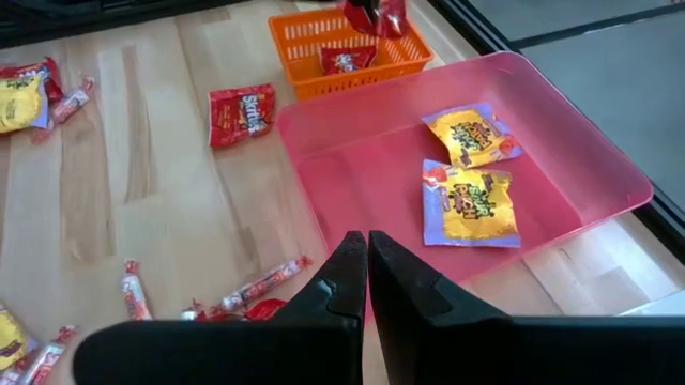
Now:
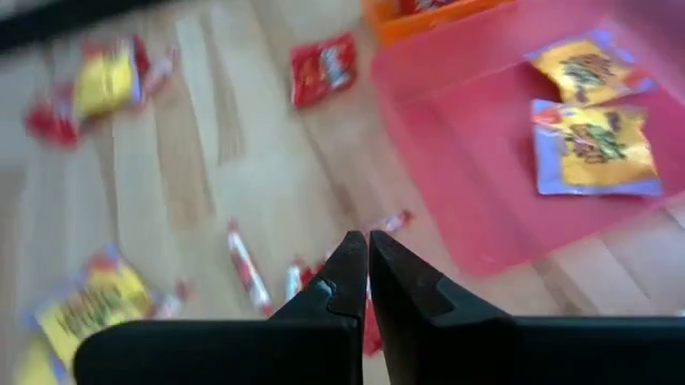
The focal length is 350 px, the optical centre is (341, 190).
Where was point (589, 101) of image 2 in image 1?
[470, 163]
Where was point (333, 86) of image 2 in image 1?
[249, 132]
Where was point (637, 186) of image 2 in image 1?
[502, 240]
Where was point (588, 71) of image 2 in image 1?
[471, 137]
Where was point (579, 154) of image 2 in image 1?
[458, 210]
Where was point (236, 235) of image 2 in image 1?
[133, 279]
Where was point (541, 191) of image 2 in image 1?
[425, 242]
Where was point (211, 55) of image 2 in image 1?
[131, 90]
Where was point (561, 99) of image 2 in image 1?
[449, 160]
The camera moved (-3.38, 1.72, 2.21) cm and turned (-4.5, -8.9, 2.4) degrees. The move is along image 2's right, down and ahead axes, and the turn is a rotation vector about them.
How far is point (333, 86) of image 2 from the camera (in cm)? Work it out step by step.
Same point in image 1: (249, 132)
Lens distortion: small
Without the rotation = (249, 132) rotated by (4.5, 8.9, -2.4) degrees = (301, 108)
Shift in x = 301 − 333 = -32 px
Pixels from centre = 301 − 341 = -40 px
Depth = (focal length × move right − pixels from centre × move ahead) ÷ shift = (350 × (-3.38) − (-40) × 2.21) ÷ (-32) = (-1183 − (-88.4)) ÷ (-32) = -1094.6 ÷ (-32) = 34.2 cm
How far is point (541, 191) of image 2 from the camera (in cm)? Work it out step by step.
Same point in image 1: (425, 242)
Lens distortion: small
Without the rotation = (425, 242) rotated by (4.5, 8.9, -2.4) degrees = (486, 211)
Shift in x = 486 − 541 = -55 px
Pixels from centre = 486 − 341 = 145 px
Depth = (focal length × move right − pixels from centre × move ahead) ÷ shift = (350 × (-3.38) − 145 × 2.21) ÷ (-55) = (-1183 − 320.45) ÷ (-55) = -1503.45 ÷ (-55) = 27.3 cm
